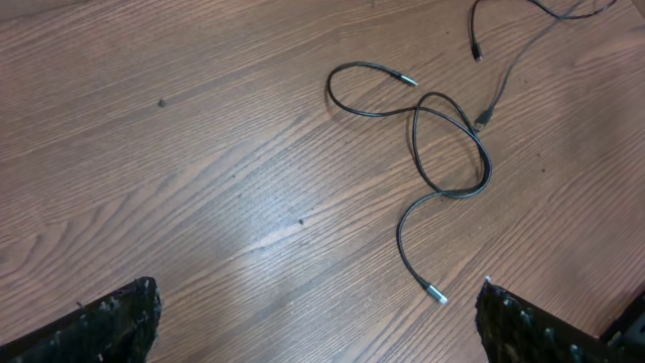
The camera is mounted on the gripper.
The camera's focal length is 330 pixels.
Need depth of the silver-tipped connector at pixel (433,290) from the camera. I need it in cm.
around 43.0 cm

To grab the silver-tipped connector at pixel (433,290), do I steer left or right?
right

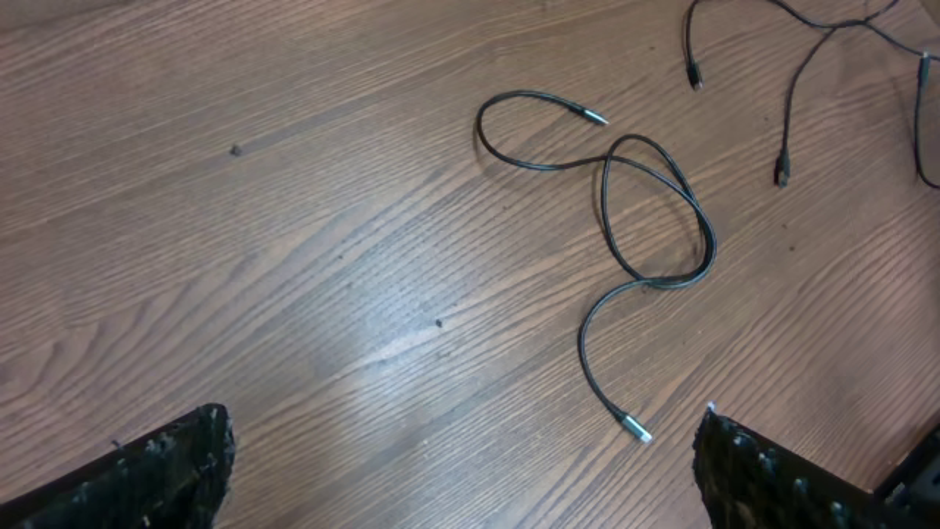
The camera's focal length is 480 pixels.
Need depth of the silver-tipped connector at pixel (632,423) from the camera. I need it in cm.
around 43.1 cm

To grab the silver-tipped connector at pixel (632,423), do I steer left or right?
right

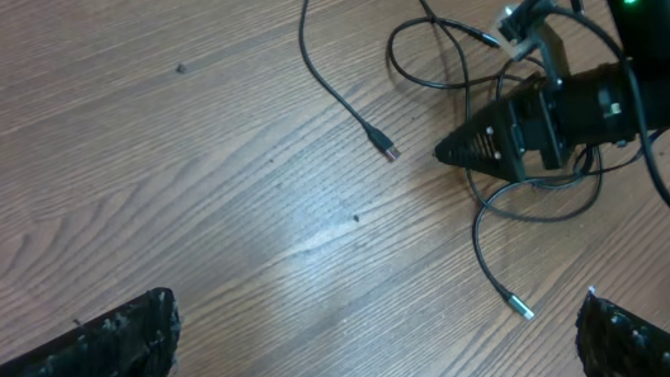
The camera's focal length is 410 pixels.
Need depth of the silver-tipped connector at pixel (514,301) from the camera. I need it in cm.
around 42.8 cm

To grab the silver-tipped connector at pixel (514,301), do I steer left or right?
right

